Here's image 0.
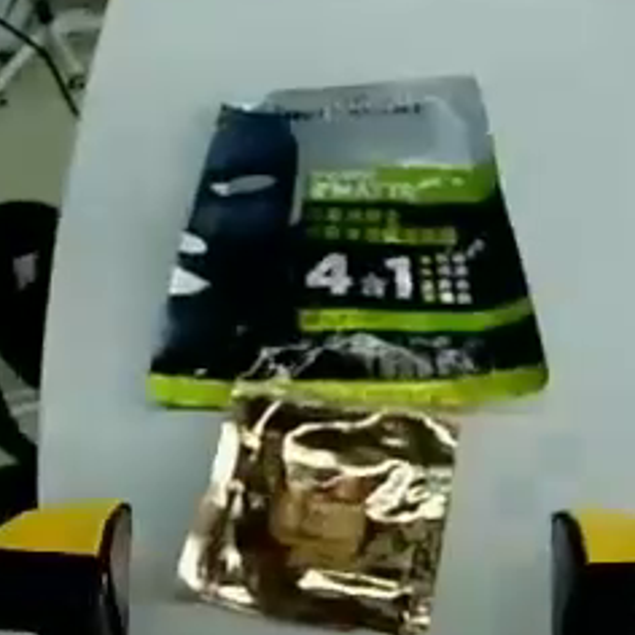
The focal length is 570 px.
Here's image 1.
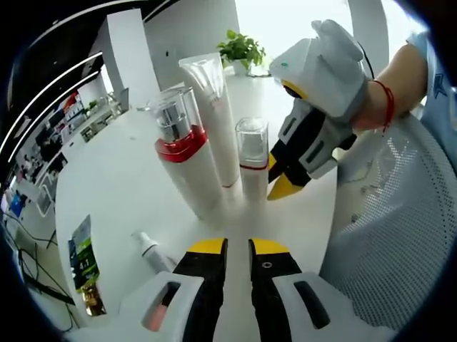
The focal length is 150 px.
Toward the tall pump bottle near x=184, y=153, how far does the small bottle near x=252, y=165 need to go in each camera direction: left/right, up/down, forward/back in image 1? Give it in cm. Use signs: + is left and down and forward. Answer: [+5.5, -0.8, -3.6]
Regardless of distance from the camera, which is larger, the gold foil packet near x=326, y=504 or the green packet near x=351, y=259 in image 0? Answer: green packet
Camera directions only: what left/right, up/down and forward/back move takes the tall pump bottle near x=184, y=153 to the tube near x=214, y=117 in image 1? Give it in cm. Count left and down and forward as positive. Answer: [-1.9, -3.5, +2.2]
